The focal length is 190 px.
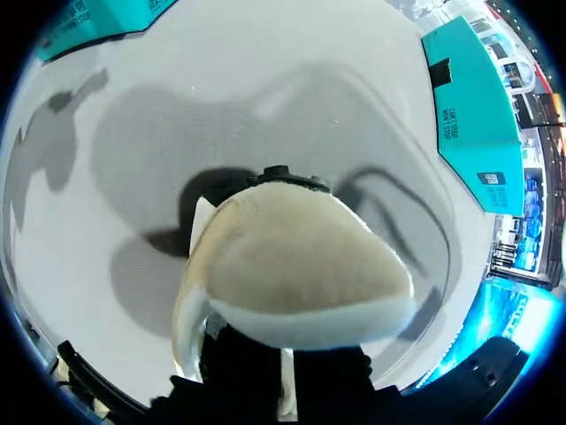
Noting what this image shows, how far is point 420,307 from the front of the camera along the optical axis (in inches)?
8.31

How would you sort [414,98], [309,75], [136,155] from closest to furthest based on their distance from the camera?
[136,155] < [309,75] < [414,98]

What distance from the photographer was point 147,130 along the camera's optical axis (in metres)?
0.11

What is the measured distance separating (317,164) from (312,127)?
0.03 meters

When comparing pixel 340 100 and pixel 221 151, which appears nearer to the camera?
pixel 221 151

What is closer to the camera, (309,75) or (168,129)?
(168,129)

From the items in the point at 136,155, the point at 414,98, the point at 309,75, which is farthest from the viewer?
the point at 414,98

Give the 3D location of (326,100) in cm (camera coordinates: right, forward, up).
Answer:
(3.5, 14.7, 9.2)

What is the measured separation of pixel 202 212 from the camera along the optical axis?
0.12 meters

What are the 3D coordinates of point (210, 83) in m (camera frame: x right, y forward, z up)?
(-0.062, 0.119, 0.096)

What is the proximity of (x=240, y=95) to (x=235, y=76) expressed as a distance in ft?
0.07

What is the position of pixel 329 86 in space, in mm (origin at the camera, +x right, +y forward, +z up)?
(39, 147, 109)

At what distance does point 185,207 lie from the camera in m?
0.12

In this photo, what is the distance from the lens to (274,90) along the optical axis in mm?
134

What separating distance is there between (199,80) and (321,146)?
11.7 cm

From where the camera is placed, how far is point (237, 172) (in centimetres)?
13.1

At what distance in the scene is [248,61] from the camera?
126 mm

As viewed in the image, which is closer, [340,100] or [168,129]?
[168,129]

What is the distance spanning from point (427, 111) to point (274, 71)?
0.734ft

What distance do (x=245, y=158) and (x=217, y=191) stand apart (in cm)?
3.1

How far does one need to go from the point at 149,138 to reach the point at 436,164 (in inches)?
12.83

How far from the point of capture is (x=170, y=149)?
0.12m

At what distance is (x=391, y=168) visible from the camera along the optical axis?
0.17m
